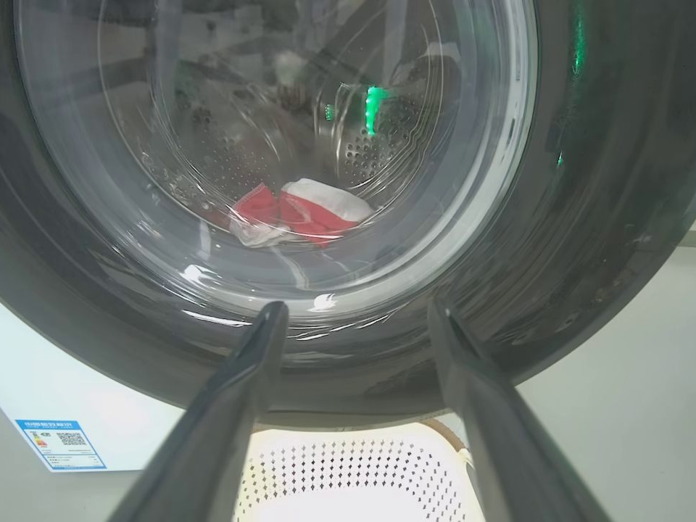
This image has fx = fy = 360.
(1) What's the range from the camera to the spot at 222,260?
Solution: 0.338 m
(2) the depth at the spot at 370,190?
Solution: 0.358 m
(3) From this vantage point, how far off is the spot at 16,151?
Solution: 0.236 m
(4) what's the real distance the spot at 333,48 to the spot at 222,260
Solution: 0.206 m
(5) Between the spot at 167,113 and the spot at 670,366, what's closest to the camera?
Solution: The spot at 167,113
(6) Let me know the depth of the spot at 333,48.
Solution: 0.286 m
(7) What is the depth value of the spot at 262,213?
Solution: 0.373 m
